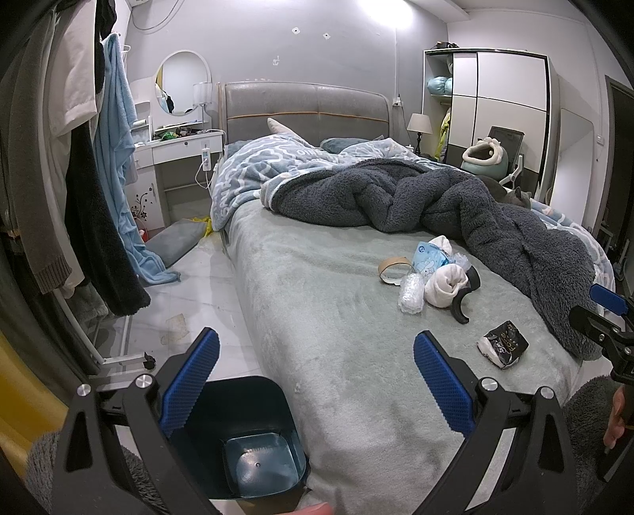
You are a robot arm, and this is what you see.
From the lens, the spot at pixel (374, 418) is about 19.5 cm away.
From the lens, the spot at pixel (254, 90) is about 142.8 cm away.
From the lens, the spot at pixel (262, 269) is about 46.4 cm away.
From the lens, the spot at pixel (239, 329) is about 85.4 cm away.
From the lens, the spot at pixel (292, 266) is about 43.5 cm away.
